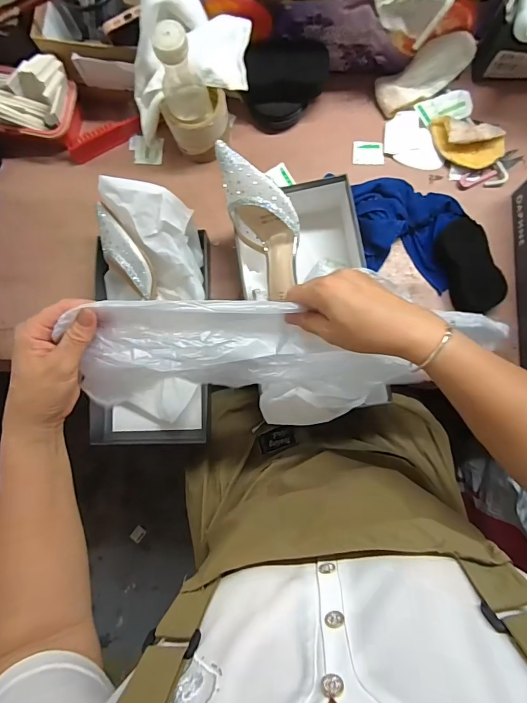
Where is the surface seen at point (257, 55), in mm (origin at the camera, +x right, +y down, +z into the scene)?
(-9, -434, 582)

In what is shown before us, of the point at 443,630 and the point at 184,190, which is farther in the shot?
the point at 184,190

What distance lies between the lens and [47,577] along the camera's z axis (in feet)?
1.153

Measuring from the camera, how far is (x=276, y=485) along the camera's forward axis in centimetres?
44.5

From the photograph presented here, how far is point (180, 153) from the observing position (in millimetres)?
626

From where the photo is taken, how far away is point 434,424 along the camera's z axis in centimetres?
57.5

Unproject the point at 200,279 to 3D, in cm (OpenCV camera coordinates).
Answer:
(-8.9, -10.1, 55.9)

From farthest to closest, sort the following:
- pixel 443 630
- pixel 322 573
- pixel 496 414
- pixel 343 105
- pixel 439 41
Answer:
pixel 343 105 > pixel 439 41 > pixel 496 414 > pixel 322 573 > pixel 443 630

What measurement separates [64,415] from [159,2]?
49.1cm

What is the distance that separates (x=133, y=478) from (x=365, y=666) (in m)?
1.135

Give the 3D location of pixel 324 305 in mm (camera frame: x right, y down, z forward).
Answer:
(53, -40, 346)

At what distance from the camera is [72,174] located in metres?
0.644

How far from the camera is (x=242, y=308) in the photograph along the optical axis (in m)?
0.364

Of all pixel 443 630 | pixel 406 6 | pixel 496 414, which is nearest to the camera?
pixel 443 630

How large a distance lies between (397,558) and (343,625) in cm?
6.2

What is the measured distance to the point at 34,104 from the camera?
0.588 meters

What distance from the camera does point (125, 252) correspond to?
1.703 ft

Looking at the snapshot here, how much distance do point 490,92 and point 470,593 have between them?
0.668m

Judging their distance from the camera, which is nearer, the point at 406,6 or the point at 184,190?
the point at 406,6

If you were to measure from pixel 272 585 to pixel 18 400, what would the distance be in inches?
10.09

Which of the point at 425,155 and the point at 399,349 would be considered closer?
the point at 399,349

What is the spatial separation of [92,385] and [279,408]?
19.2 centimetres

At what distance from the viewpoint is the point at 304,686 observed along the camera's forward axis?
21.6 centimetres
